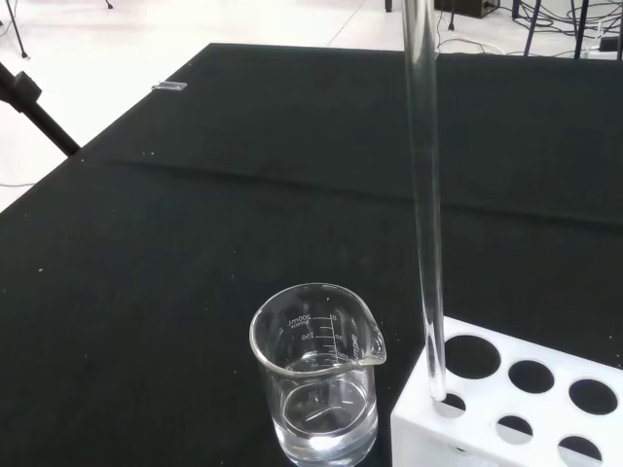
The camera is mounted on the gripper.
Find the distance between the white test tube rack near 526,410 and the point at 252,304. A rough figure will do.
0.25 m.

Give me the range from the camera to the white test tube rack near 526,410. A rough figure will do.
0.28 m.

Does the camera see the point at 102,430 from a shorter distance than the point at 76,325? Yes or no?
Yes.

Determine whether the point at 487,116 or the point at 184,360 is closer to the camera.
The point at 184,360.

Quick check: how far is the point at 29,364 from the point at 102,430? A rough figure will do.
0.10 m.

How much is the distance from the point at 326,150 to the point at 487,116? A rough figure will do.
0.18 m.

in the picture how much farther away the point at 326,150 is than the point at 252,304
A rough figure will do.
0.17 m.

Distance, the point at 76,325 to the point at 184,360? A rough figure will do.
0.10 m.

